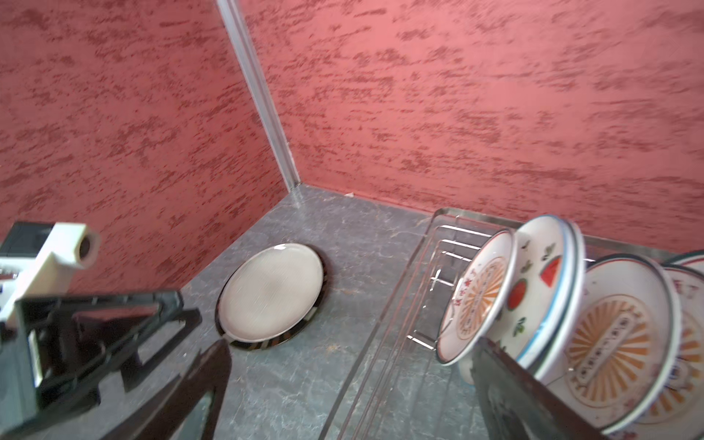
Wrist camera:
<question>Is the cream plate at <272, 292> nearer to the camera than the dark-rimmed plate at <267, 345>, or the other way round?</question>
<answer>dark-rimmed plate</answer>
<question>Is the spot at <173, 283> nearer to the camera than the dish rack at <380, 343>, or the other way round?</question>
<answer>dish rack at <380, 343></answer>
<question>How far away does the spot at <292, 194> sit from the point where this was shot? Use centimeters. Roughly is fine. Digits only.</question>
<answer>78</answer>
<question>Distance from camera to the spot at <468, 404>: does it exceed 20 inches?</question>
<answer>No.</answer>
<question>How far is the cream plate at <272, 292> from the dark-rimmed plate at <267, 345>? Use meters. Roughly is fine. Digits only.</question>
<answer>0.10</answer>
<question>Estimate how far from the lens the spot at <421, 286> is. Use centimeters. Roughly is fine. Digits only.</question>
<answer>45</answer>
